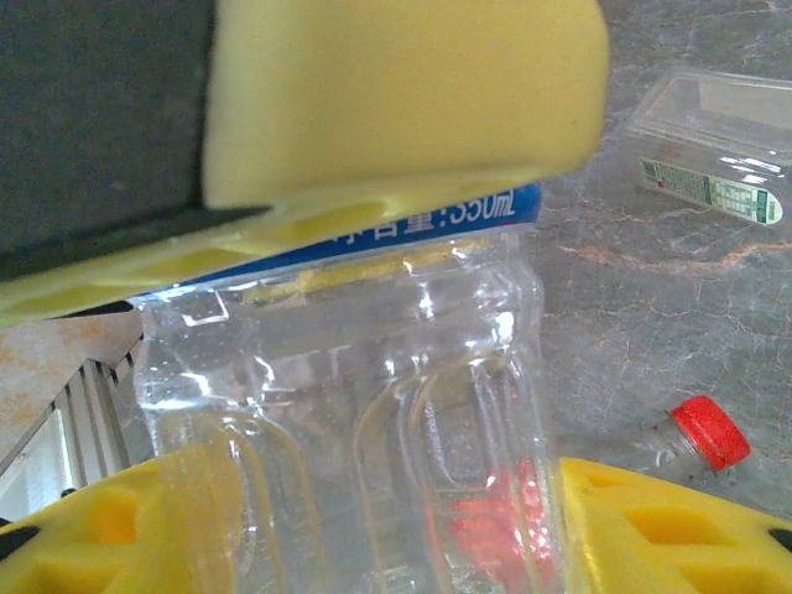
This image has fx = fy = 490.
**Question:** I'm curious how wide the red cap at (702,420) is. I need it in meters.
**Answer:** The red cap at (702,420): about 0.017 m.

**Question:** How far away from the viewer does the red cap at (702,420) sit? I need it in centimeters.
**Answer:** The depth is 20.4 cm.

